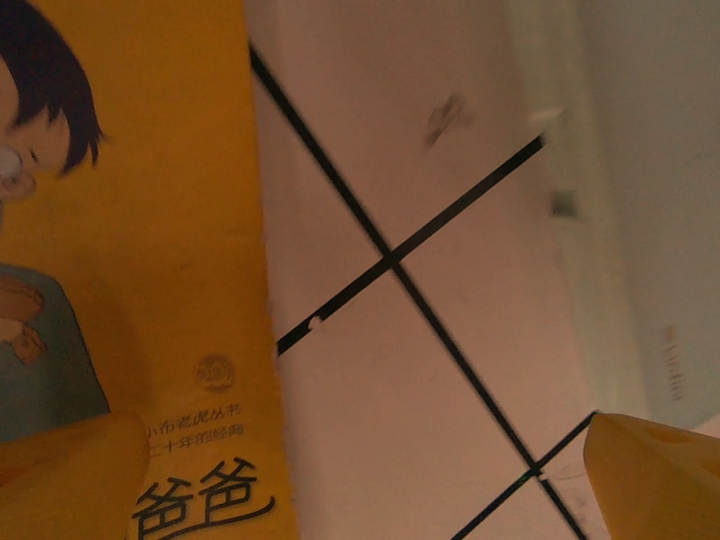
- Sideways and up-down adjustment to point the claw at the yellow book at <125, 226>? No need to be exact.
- Left: 55 mm, up: 37 mm
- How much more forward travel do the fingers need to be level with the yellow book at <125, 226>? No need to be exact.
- 26 mm
